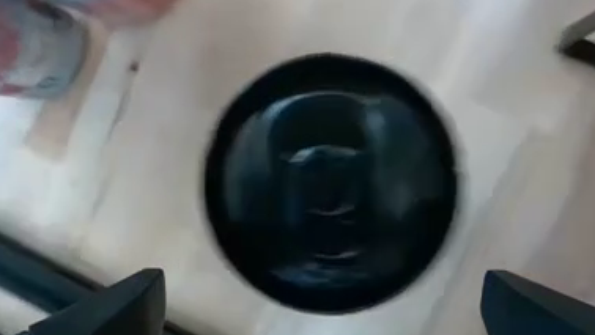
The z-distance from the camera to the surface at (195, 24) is 26.0 cm.
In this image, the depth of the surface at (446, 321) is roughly 25.2 cm.
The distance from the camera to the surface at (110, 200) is 26.9 cm.
